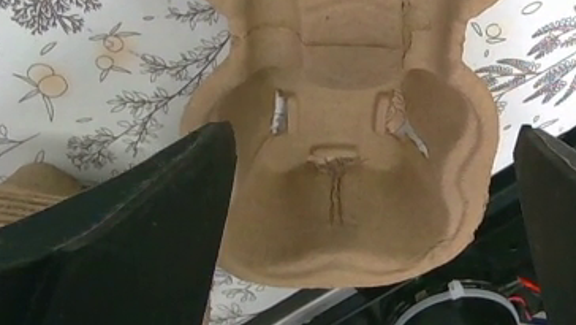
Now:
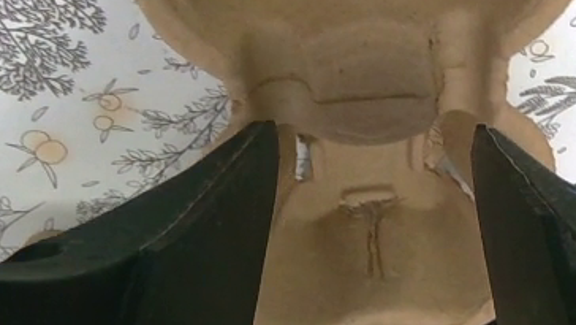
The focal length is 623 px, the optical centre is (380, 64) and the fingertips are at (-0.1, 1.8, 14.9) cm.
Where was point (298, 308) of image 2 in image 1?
[263, 245]
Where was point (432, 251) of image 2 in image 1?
[387, 205]
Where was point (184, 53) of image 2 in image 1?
out of view
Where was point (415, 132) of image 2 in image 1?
[383, 81]
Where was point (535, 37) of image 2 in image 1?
[490, 7]
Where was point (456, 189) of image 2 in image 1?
[413, 149]
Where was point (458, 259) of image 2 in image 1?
[410, 212]
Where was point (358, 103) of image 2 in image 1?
[338, 47]
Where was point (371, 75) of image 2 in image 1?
[351, 23]
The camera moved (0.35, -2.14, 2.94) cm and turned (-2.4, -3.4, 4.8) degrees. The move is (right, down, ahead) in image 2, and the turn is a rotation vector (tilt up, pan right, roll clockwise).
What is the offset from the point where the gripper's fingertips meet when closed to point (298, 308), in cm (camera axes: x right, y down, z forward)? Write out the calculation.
Match in image 1: (263, 245)
Lens distortion: small
Corrected for the turn = (263, 245) rotated by (2.4, 3.4, -4.8) degrees = (316, 223)
Shift in y = 223 - 308 = -85 px
Pixels from centre = 223 - 64 = 159 px
Depth = (focal length * move down - pixels from centre * move ahead) / shift = (623 * (-2.14) - 159 * 2.94) / (-85) = (-1333.22 - 467.46) / (-85) = -1800.68 / (-85) = 21.2 cm
Right of the camera = (x - centre x) * depth / focal length = (298 - 380) * 21.2 / 623 = -2.8 cm
Down from the camera = (y - centre y) * depth / focal length = (308 - 64) * 21.2 / 623 = 8.3 cm
From the fingertips = (right, down, depth) - fingertips = (-2.8, 8.3, 21.2) - (-0.1, 1.8, 14.9) = (-2.7, 6.5, 6.3) cm
Would the fingertips close on that exact spot? no
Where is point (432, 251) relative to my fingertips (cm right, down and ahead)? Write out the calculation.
Match in image 1: (387, 205)
Lens distortion: small
Corrected for the turn = (387, 205) rotated by (2.4, 3.4, -4.8) degrees = (434, 176)
Shift in y = 176 - 251 = -75 px
Pixels from centre = 176 - 64 = 112 px
Depth = (focal length * move down - pixels from centre * move ahead) / shift = (623 * (-2.14) - 112 * 2.94) / (-75) = (-1333.22 - 329.28) / (-75) = -1662.5 / (-75) = 22.2 cm
Right of the camera = (x - centre x) * depth / focal length = (432 - 380) * 22.2 / 623 = 1.9 cm
Down from the camera = (y - centre y) * depth / focal length = (251 - 64) * 22.2 / 623 = 6.7 cm
From the fingertips = (right, down, depth) - fingertips = (1.9, 6.7, 22.2) - (-0.1, 1.8, 14.9) = (2.0, 4.9, 7.3) cm
Would the fingertips close on that exact spot? no
